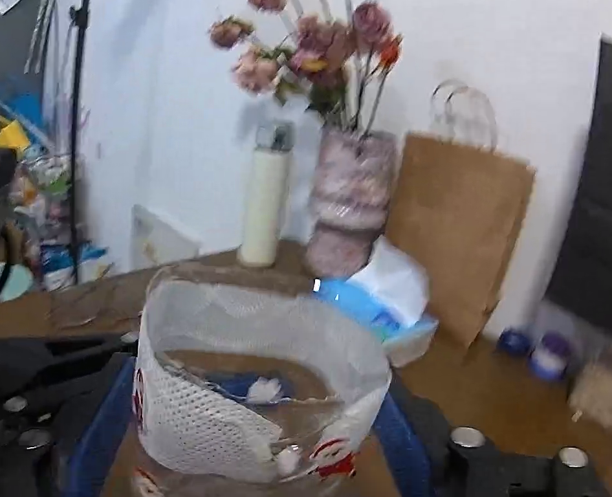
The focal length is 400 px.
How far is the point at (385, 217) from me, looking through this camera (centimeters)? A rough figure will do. 64 centimeters
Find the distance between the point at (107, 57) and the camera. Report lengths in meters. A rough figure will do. 1.34 meters
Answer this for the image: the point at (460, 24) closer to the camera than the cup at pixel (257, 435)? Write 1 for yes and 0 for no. 0
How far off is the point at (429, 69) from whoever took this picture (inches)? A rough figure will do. 23 inches
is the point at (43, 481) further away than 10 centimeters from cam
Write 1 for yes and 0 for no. 0
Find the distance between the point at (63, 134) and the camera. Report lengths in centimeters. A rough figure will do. 179 centimeters
